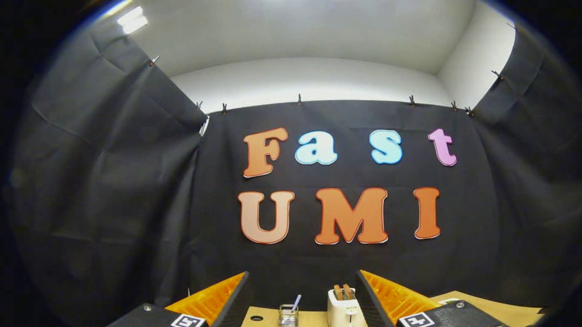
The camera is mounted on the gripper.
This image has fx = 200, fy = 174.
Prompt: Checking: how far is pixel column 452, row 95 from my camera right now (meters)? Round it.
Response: Roughly 2.13 meters.

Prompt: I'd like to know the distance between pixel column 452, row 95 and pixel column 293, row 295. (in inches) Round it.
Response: 132 inches

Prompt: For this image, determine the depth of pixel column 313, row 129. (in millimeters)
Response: I'd say 1195 millimeters.

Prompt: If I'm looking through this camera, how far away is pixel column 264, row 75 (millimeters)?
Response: The camera is 2501 millimeters from pixel column 264, row 75.

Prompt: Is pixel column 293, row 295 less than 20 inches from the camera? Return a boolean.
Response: False

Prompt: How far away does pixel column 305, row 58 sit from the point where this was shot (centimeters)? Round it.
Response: It's roughly 267 centimeters from the lens.

